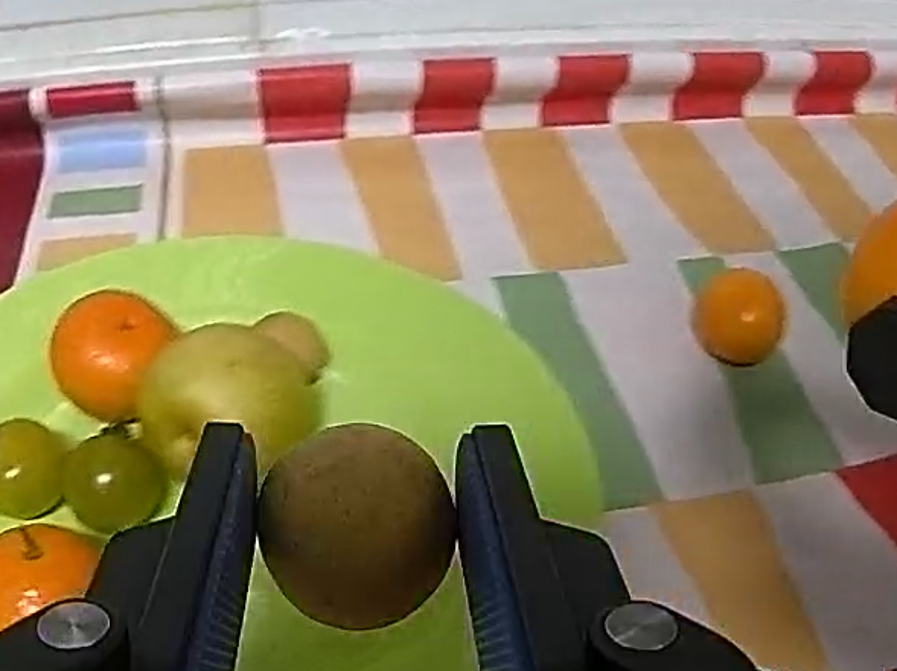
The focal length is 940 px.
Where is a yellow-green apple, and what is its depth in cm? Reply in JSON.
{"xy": [218, 390], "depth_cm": 24.5}
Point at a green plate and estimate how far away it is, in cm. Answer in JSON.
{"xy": [489, 397], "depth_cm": 28.8}
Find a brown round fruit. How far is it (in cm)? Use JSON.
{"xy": [355, 524], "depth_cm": 11.2}
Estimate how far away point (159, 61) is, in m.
0.414
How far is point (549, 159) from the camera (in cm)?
43.0
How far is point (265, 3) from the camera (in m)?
0.426
